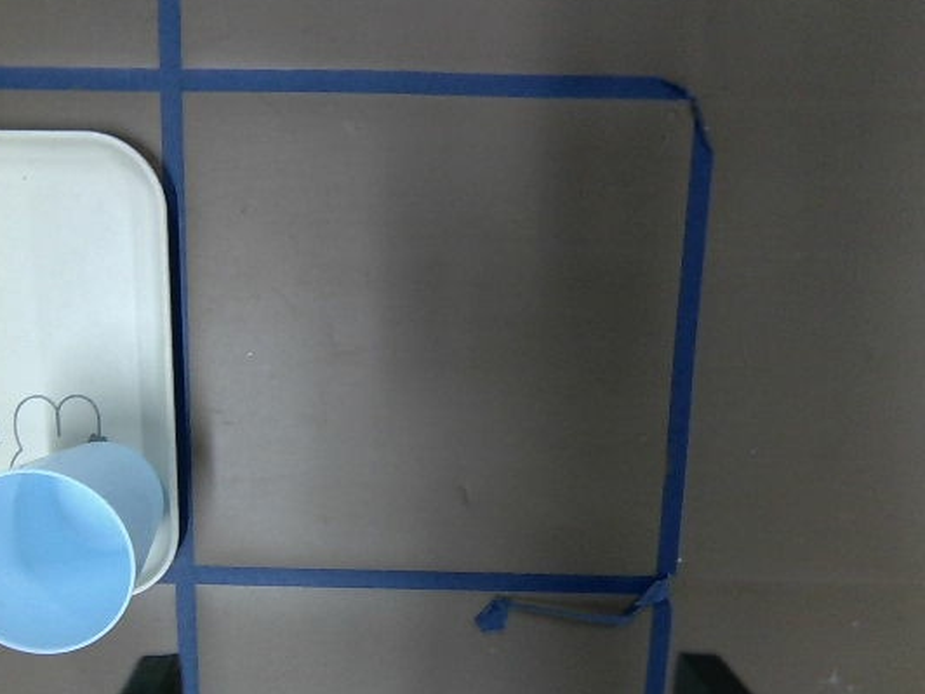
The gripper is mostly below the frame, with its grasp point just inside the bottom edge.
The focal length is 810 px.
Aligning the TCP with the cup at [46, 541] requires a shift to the left.
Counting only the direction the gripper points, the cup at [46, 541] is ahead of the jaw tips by 21.1 cm.
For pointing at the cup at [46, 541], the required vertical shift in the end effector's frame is down.
